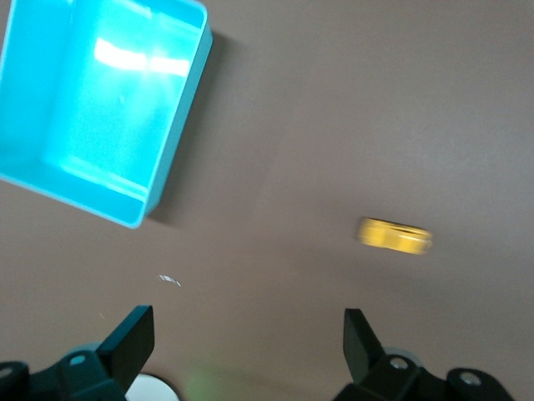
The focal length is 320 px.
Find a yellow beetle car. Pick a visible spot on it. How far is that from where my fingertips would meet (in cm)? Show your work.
Where the fingertips would meet: at (249, 326), depth ~ 16.4 cm
Yellow beetle car: at (377, 233), depth ~ 57.3 cm
Ahead = object depth - fingertip depth = 57.3 - 16.4 = 40.9 cm
Right of the fingertips ~ 20.2 cm
Down from the fingertips ~ -1.0 cm
Distance = sqrt(ahead**2 + right**2 + down**2) = sqrt(40.9**2 + 20.2**2 + (-1.0)**2) = 45.6 cm
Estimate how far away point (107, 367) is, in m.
0.11
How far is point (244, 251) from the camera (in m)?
0.59
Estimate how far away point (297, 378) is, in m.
0.65
